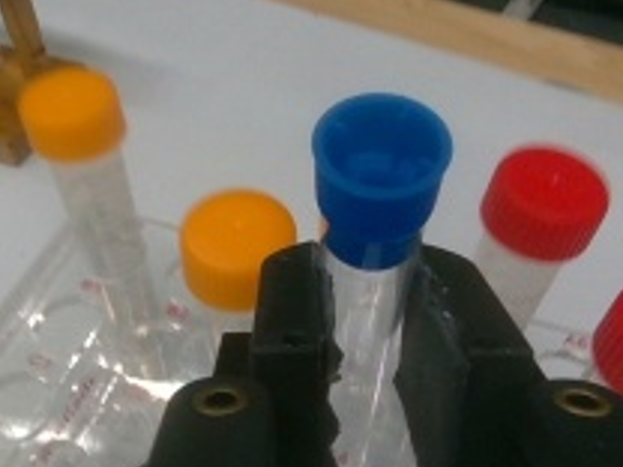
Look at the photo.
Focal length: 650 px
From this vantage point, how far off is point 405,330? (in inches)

3.6 in

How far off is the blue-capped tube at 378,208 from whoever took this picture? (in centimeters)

7.2 cm

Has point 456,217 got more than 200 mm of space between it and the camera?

yep

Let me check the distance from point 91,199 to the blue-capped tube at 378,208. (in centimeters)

9.8 cm

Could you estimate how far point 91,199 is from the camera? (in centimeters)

15.0 cm

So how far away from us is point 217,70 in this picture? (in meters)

0.359 m

